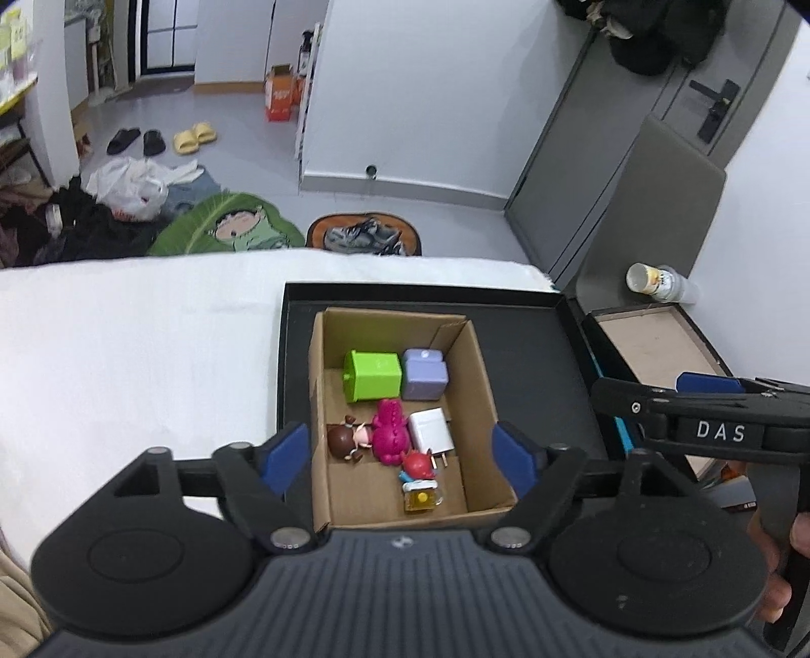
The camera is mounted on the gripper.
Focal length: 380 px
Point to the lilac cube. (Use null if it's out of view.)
(424,373)
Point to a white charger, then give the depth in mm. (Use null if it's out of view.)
(431,430), 383 millimetres
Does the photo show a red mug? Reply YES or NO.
NO
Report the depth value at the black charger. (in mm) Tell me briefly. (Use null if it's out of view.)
null
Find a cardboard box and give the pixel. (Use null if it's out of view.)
(484,395)
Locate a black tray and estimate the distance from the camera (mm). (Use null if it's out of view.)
(537,355), 522 millimetres
